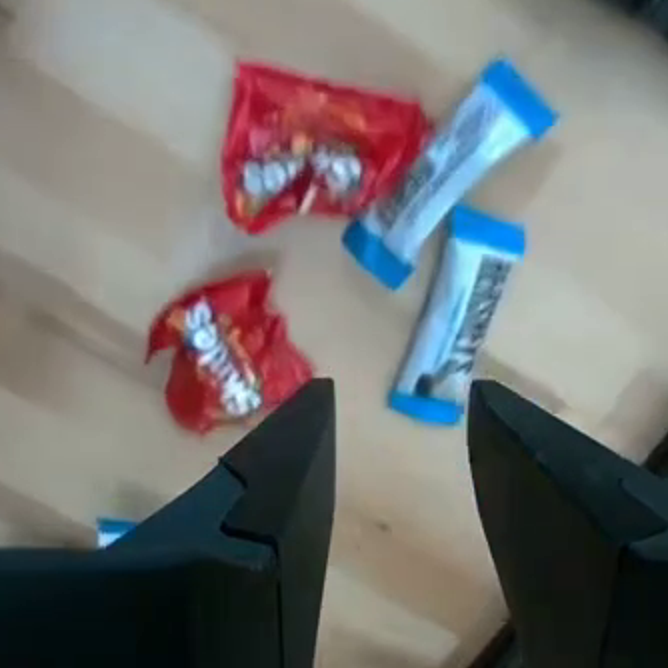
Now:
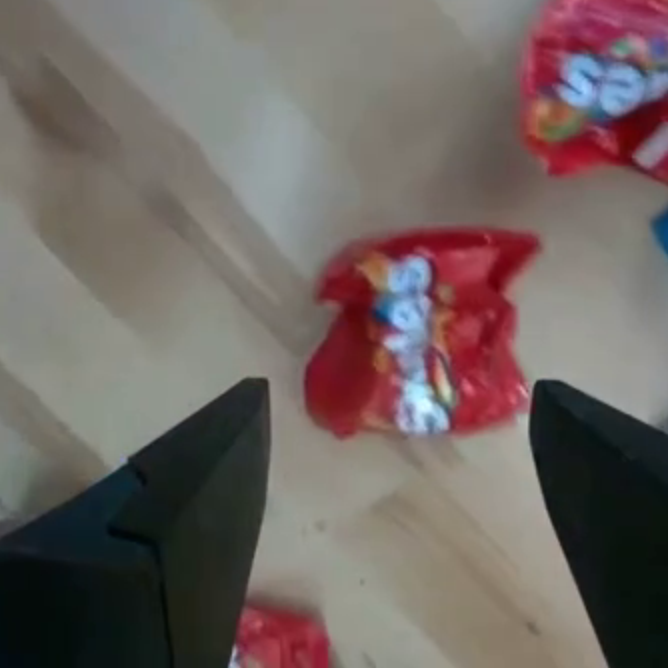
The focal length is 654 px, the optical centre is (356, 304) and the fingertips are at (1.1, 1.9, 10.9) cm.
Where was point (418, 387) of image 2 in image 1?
[234, 384]
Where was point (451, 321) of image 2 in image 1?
[240, 336]
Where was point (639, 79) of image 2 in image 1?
[280, 167]
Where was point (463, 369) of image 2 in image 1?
[259, 363]
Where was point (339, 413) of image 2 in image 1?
[193, 416]
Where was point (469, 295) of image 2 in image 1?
[240, 316]
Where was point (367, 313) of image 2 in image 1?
[184, 347]
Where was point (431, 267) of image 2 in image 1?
[209, 306]
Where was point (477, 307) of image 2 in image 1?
[253, 322]
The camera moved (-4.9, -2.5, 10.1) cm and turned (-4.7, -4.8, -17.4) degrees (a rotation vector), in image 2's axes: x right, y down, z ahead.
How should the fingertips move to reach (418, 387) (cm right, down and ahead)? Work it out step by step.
Match in image 1: (234, 384)
Lens distortion: small
Without the rotation = (234, 384) rotated by (4.7, 4.8, 17.4) degrees = (280, 299)
Parallax in x = 280 - 418 = -138 px
Pixels from centre = 280 - 356 = -76 px
Depth = (focal length * move right - pixels from centre * move ahead) / parallax = (654 * (-4.9) - (-76) * 10.1) / (-138) = (-3204.6 - (-767.6)) / (-138) = -2437 / (-138) = 17.7 cm
Right of the camera = (x - centre x) * depth / focal length = (418 - 356) * 17.7 / 654 = 1.7 cm
Down from the camera = (y - centre y) * depth / focal length = (387 - 304) * 17.7 / 654 = 2.2 cm
Offset = (right, down, depth) - fingertips = (1.7, 2.2, 17.7) - (1.1, 1.9, 10.9) = (0.6, 0.3, 6.8) cm
Between the fingers? no
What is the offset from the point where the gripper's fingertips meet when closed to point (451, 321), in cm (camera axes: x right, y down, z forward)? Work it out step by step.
Match in image 1: (240, 336)
Lens distortion: small
Without the rotation = (240, 336) rotated by (4.7, 4.8, 17.4) degrees = (299, 255)
Parallax in x = 299 - 451 = -152 px
Pixels from centre = 299 - 356 = -57 px
Depth = (focal length * move right - pixels from centre * move ahead) / parallax = (654 * (-4.9) - (-57) * 10.1) / (-152) = (-3204.6 - (-575.7)) / (-152) = -2628.9 / (-152) = 17.3 cm
Right of the camera = (x - centre x) * depth / focal length = (451 - 356) * 17.3 / 654 = 2.5 cm
Down from the camera = (y - centre y) * depth / focal length = (321 - 304) * 17.3 / 654 = 0.4 cm
Offset = (right, down, depth) - fingertips = (2.5, 0.4, 17.3) - (1.1, 1.9, 10.9) = (1.4, -1.5, 6.4) cm
Between the fingers? no
